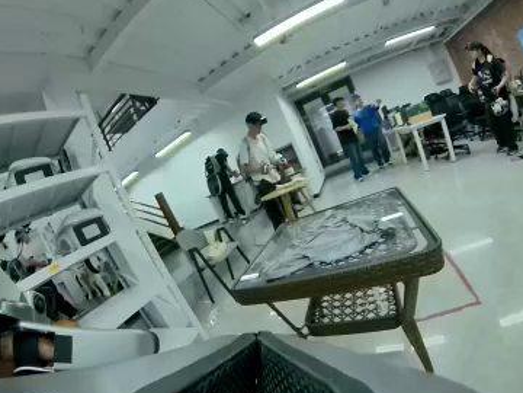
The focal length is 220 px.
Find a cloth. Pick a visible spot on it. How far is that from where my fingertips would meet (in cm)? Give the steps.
Where the fingertips would meet: pixel (244, 330), depth ≈ 10.7 cm
Cloth: pixel (331, 239), depth ≈ 70.0 cm
Ahead = object depth - fingertip depth = 70.0 - 10.7 = 59.3 cm
Right of the fingertips ≈ 25.0 cm
Down from the fingertips ≈ -1.2 cm
Distance = √(ahead² + right² + down²) = √(59.3² + 25.0² + (-1.2)²) = 64.4 cm
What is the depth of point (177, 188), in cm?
557.7
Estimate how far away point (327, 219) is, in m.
0.92
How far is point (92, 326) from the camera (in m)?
1.02
